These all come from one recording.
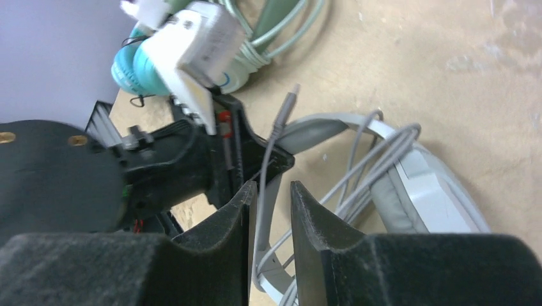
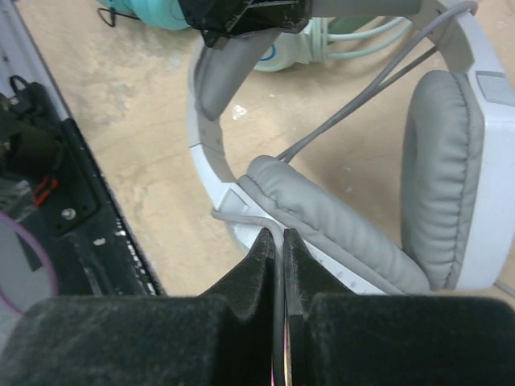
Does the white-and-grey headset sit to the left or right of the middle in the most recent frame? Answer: right
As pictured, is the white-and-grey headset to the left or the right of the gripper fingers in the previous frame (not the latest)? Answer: right
